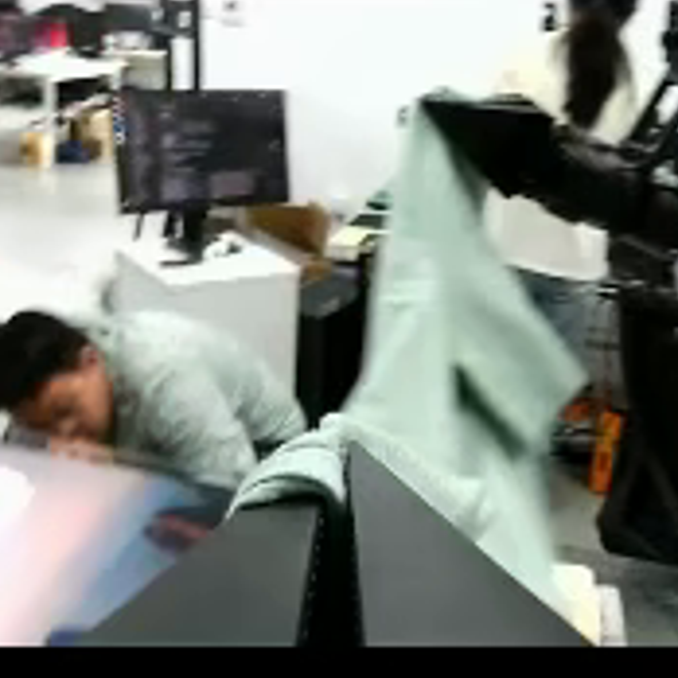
* **point (161, 430) distance from lens (m):** 1.58
* **point (79, 543) camera range (m):** 1.20
* **distance camera to point (656, 594) (m):** 1.25
